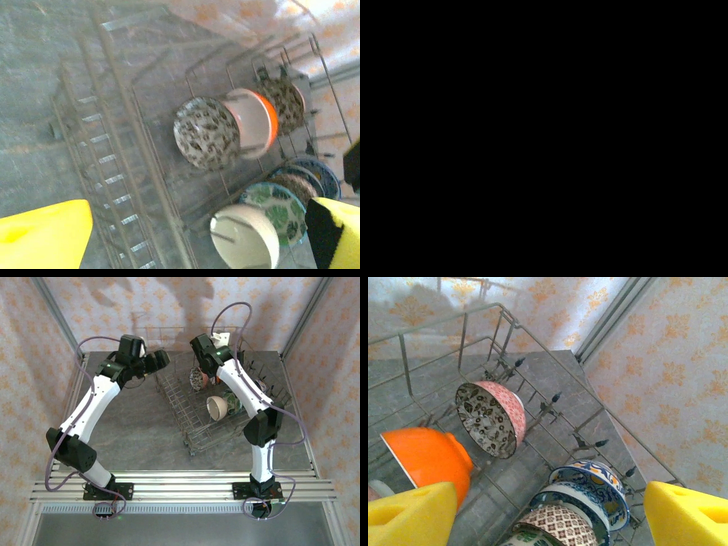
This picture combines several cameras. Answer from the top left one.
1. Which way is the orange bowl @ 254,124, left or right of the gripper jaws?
right
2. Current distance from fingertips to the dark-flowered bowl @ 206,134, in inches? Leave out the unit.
12.4
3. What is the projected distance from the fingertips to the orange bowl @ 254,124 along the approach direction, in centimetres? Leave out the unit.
28.9
